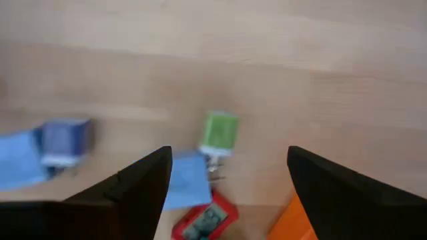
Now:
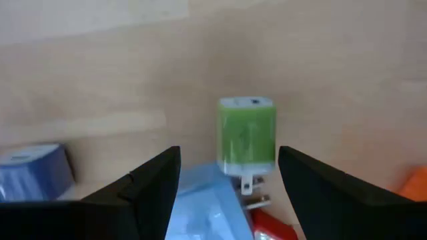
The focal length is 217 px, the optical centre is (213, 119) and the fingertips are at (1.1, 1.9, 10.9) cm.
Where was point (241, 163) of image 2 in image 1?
[213, 146]
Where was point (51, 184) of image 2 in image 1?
[78, 145]
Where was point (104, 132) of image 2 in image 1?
[125, 116]
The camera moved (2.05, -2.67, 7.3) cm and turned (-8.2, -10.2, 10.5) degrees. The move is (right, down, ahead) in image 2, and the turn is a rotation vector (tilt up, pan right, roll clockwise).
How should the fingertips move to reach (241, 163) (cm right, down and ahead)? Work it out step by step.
Match in image 1: (213, 146)
Lens distortion: small
Without the rotation = (213, 146) rotated by (8.2, 10.2, -10.5) degrees = (254, 111)
Disparity in y = 111 - 163 = -52 px
Pixels from centre = 111 - 119 = -8 px
Depth = (focal length · move down - pixels from centre · move ahead) / disparity = (217 · (-2.67) - (-8) · 7.3) / (-52) = (-579.39 - (-58.4)) / (-52) = -520.99 / (-52) = 10.0 cm
Right of the camera = (x - centre x) · depth / focal length = (241 - 213) · 10.0 / 217 = 1.3 cm
Down from the camera = (y - centre y) · depth / focal length = (163 - 119) · 10.0 / 217 = 2.0 cm
Offset = (right, down, depth) - fingertips = (1.3, 2.0, 10.0) - (1.1, 1.9, 10.9) = (0.2, 0.1, -0.9) cm
Would the fingertips close on that exact spot? yes
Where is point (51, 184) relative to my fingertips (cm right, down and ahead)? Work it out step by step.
Match in image 1: (78, 145)
Lens distortion: small
Without the rotation = (78, 145) rotated by (8.2, 10.2, -10.5) degrees = (131, 132)
Disparity in x = 131 - 51 = 80 px
Pixels from centre = 131 - 213 = -82 px
Depth = (focal length · move right - pixels from centre · move ahead) / disparity = (217 · 2.05 - (-82) · 7.3) / 80 = (444.85 - (-598.6)) / 80 = 1043.45 / 80 = 13.0 cm
Right of the camera = (x - centre x) · depth / focal length = (51 - 213) · 13.0 / 217 = -9.7 cm
Down from the camera = (y - centre y) · depth / focal length = (184 - 119) · 13.0 / 217 = 3.9 cm
Offset = (right, down, depth) - fingertips = (-9.7, 3.9, 13.0) - (1.1, 1.9, 10.9) = (-10.8, 2.0, 2.1) cm
Would the fingertips close on that exact spot? no
